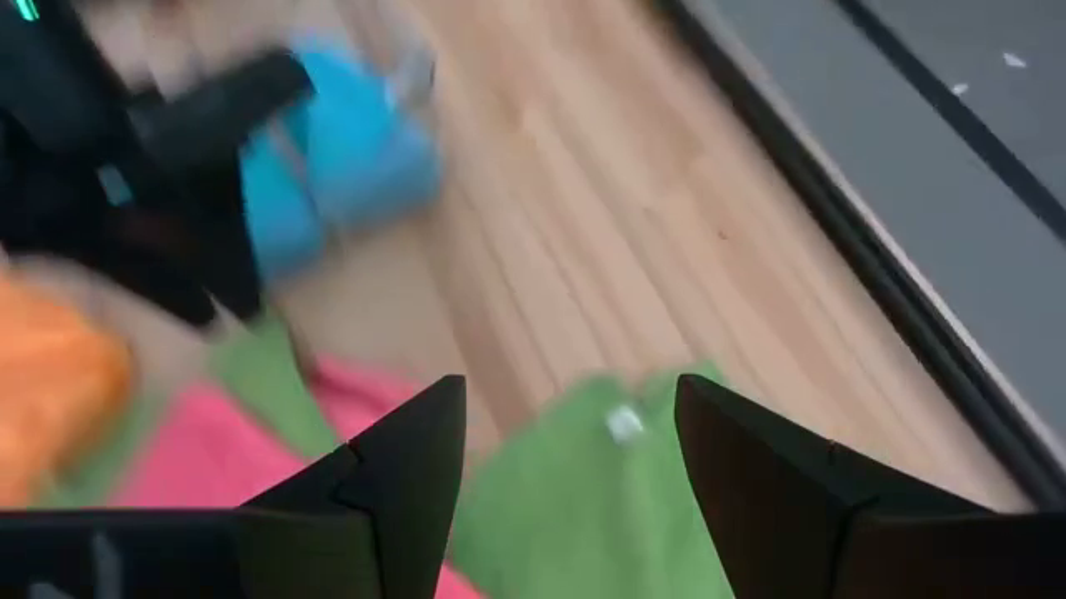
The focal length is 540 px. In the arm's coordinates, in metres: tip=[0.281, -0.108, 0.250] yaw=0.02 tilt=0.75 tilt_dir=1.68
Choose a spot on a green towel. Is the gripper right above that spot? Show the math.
Green towel: pixel (578, 521)
Going straight down, the gripper lands at: (578, 480)
Offset right in the picture ≈ 0.000 m
Offset up in the picture ≈ -0.024 m
Picture right, in the arm's axes = (cos(yaw), sin(yaw)) = (cos(0.02), sin(0.02)) = (1.000, 0.020)
Picture up, in the arm's axes = (-sin(yaw), cos(yaw)) = (-0.020, 1.000)
Move = offset right × picture right + offset up × picture up = 0.000 × (1.000, 0.020) + (-0.024) × (-0.020, 1.000) = (0.000, -0.024) m
Target = tip + move = (0.281, -0.108) + (0.000, -0.024) = (0.281, -0.132) m
Distance to move = √(0.000² + (-0.024)²) = 0.024 m
Lined up (within 0.02 m)? 0.024 ≥ 0.02, so no
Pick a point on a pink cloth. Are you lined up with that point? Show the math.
Pink cloth: pixel (212, 460)
Going straight down, the gripper lands at: (578, 480)
Offset right in the picture ≈ -0.212 m
Offset up in the picture ≈ 0.008 m
Picture right, in the arm's axes = (cos(yaw), sin(yaw)) = (cos(0.02), sin(0.02)) = (1.000, 0.020)
Picture up, in the arm's axes = (-sin(yaw), cos(yaw)) = (-0.020, 1.000)
Move = offset right × picture right + offset up × picture up = -0.212 × (1.000, 0.020) + 0.008 × (-0.020, 1.000) = (-0.212, 0.004) m
Target = tip + move = (0.281, -0.108) + (-0.212, 0.004) = (0.069, -0.104) m
Distance to move = √((-0.212)² + 0.004²) = 0.212 m
Lined up (within 0.02 m)? 0.212 ≥ 0.02, so no
